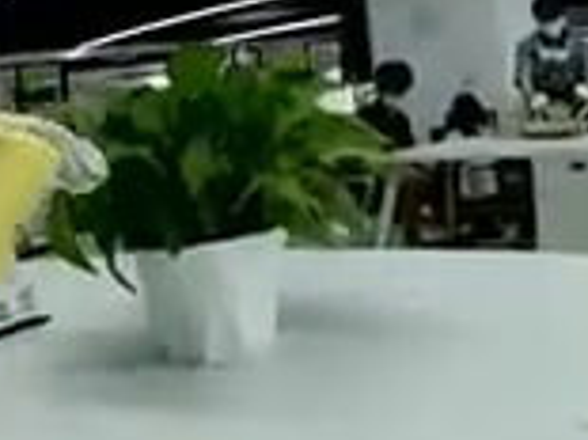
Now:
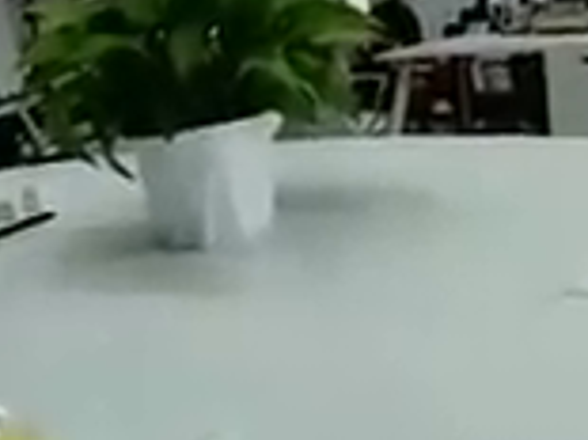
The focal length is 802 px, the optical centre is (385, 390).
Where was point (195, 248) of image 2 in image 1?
[198, 364]
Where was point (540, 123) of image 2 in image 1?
[527, 228]
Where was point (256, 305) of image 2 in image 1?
[266, 433]
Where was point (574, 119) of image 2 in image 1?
[562, 226]
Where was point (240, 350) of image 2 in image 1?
out of view
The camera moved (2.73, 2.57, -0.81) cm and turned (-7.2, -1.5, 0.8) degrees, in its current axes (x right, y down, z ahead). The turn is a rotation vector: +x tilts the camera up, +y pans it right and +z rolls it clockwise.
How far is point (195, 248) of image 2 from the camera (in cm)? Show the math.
Match in image 1: (198, 364)
Lens distortion: too large to triangulate
Depth ≈ 82.9 cm
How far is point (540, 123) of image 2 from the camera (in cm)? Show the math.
Match in image 1: (527, 228)
Lens distortion: too large to triangulate
Depth ≈ 340.5 cm
